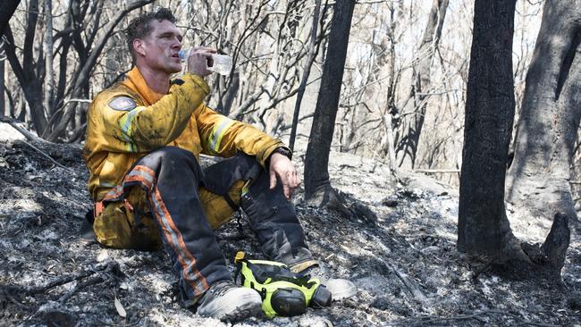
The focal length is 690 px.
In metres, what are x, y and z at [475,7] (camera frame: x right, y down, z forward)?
(1.24, -1.05, 4.60)

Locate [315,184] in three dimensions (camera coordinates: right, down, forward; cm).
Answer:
(20, 17, 553)

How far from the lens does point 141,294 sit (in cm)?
329

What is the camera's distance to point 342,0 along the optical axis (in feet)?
17.9

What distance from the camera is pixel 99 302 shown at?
3.07 m

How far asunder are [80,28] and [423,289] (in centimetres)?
530

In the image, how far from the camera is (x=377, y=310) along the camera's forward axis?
3.65 m

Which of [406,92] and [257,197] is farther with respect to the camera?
[406,92]

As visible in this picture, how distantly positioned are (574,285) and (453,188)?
338 centimetres

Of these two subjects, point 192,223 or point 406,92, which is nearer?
point 192,223

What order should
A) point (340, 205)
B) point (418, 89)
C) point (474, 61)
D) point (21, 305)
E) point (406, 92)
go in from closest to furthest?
point (21, 305)
point (474, 61)
point (340, 205)
point (418, 89)
point (406, 92)

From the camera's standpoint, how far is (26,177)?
4.73 meters

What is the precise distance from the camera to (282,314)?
3.24m

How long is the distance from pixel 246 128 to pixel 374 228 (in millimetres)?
1960

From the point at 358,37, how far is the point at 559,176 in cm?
639

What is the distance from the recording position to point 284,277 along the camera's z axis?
3383mm

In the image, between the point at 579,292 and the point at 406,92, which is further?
the point at 406,92

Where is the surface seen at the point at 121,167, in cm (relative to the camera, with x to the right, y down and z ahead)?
(-87, 2, 352)

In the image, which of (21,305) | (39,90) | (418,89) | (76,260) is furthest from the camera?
(418,89)

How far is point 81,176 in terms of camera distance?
5.18m

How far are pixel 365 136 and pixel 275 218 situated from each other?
11.1m

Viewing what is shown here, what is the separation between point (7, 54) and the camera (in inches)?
279

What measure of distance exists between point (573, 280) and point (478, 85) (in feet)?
5.87
